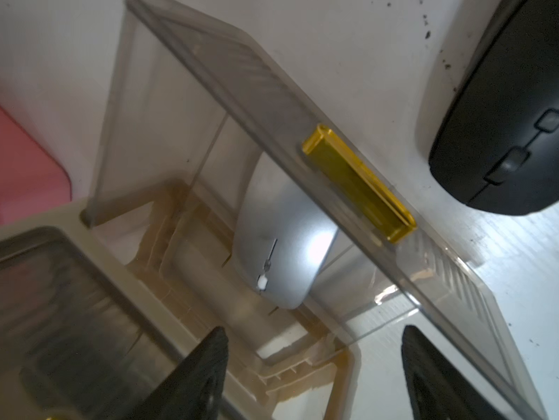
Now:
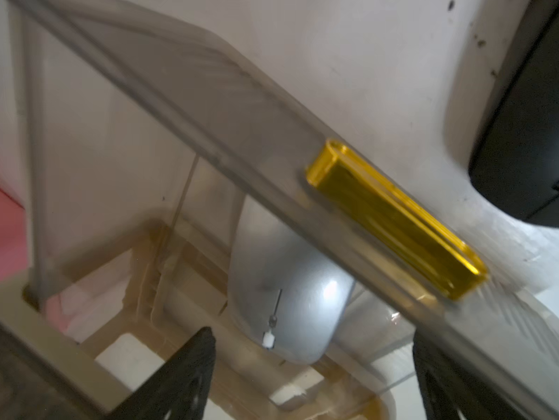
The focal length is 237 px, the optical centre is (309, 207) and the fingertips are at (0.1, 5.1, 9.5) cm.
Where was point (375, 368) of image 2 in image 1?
[347, 325]
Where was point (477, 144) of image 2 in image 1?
[435, 141]
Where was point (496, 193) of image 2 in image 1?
[447, 180]
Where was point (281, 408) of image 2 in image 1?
[266, 362]
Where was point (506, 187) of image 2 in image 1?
[453, 176]
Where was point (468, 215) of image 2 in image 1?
[431, 200]
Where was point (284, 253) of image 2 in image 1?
[282, 209]
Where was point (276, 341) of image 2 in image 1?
[268, 283]
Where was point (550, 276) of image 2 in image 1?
[489, 254]
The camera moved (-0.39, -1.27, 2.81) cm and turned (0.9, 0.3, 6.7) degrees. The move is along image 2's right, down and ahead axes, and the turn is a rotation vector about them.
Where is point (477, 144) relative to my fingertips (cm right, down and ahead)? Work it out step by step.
Same point in image 1: (435, 141)
Lens distortion: small
Corrected for the turn = (435, 141) rotated by (-0.9, -0.3, -6.7) degrees = (425, 131)
Disparity in x = 425 - 477 = -52 px
Pixels from centre = 425 - 309 = 116 px
Depth = (focal length · move right - pixels from centre · move ahead) / disparity = (237 · (-0.39) - 116 · 2.81) / (-52) = (-92.43 - 325.96) / (-52) = -418.39 / (-52) = 8.0 cm
Right of the camera = (x - centre x) · depth / focal length = (477 - 309) · 8.0 / 237 = 5.7 cm
Down from the camera = (y - centre y) · depth / focal length = (144 - 207) · 8.0 / 237 = -2.1 cm
From the fingertips = (right, down, depth) - fingertips = (5.7, -2.1, 8.0) - (0.1, 5.1, 9.5) = (5.6, -7.2, -1.5) cm
Between the fingers? no
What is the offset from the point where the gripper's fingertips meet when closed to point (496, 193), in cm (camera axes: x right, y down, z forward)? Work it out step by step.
Same point in image 1: (447, 180)
Lens distortion: small
Corrected for the turn = (447, 180) rotated by (-0.9, -0.3, -6.7) degrees = (441, 168)
Disparity in x = 441 - 496 = -55 px
Pixels from centre = 441 - 309 = 132 px
Depth = (focal length · move right - pixels from centre · move ahead) / disparity = (237 · (-0.39) - 132 · 2.81) / (-55) = (-92.43 - 370.92) / (-55) = -463.35 / (-55) = 8.4 cm
Right of the camera = (x - centre x) · depth / focal length = (496 - 309) · 8.4 / 237 = 6.6 cm
Down from the camera = (y - centre y) · depth / focal length = (193 - 207) · 8.4 / 237 = -0.5 cm
From the fingertips = (right, down, depth) - fingertips = (6.6, -0.5, 8.4) - (0.1, 5.1, 9.5) = (6.5, -5.6, -1.1) cm
Between the fingers? no
